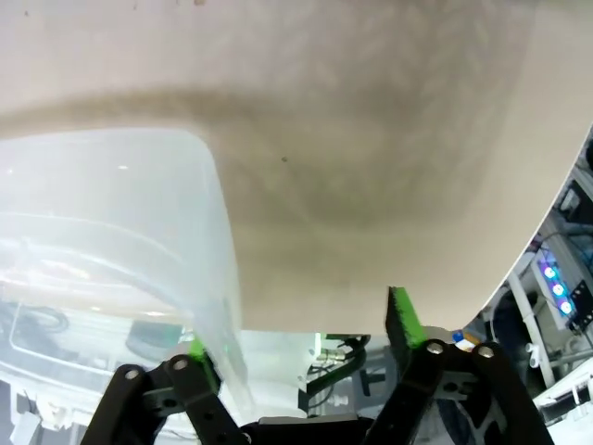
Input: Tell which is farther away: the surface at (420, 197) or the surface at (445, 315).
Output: The surface at (445, 315)
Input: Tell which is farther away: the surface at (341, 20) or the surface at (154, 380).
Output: The surface at (341, 20)
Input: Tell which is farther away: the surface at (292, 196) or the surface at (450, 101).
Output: The surface at (292, 196)
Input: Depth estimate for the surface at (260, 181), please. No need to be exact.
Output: About 17cm
